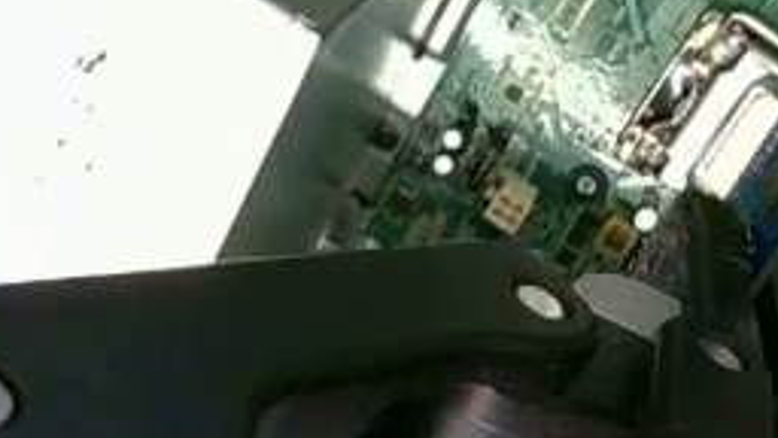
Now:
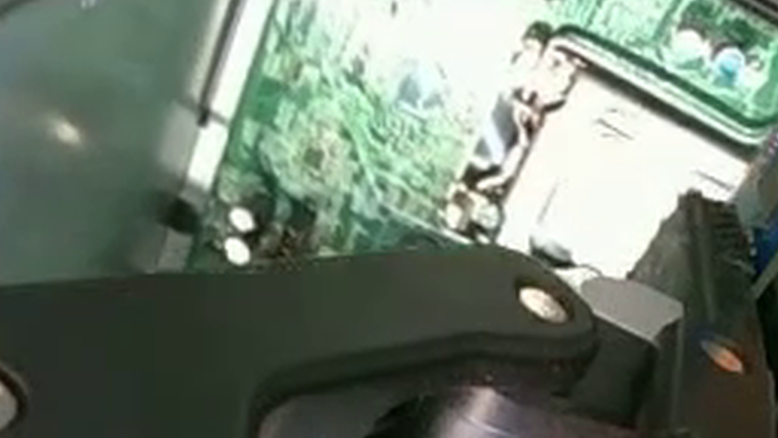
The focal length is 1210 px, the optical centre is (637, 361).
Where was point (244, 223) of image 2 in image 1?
[453, 141]
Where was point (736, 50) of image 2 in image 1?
out of view
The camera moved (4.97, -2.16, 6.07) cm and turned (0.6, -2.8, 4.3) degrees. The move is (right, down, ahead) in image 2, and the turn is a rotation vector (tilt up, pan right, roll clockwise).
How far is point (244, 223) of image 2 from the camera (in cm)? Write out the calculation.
Match in image 1: (453, 141)
Lens distortion: small
Without the rotation = (453, 141) rotated by (-0.6, 2.8, -4.3) degrees = (498, 168)
Shift in x = 498 - 244 = 254 px
Pixels from centre = 498 - 637 = -139 px
Depth = (focal length · move right - pixels from centre · move ahead) / shift = (1210 · 4.97 - (-139) · 6.07) / 254 = (6013.7 - (-843.73)) / 254 = 6857.43 / 254 = 27.0 cm
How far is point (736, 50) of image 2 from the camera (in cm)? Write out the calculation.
Match in image 1: out of view, so can't triangulate
Depth by eye ≈ 24.4 cm
